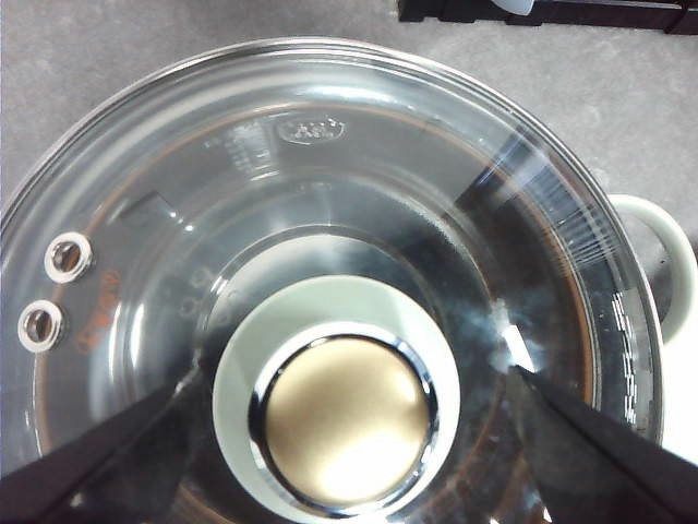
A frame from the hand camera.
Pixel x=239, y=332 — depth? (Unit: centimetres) 13.9 centimetres
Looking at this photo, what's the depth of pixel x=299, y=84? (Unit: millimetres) 183 millimetres
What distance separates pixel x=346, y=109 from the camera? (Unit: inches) 7.5 inches
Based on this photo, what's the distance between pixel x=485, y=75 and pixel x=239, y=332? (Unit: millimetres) 268 millimetres
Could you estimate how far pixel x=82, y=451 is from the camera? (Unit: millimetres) 88 millimetres
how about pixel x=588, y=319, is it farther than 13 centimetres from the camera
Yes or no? yes
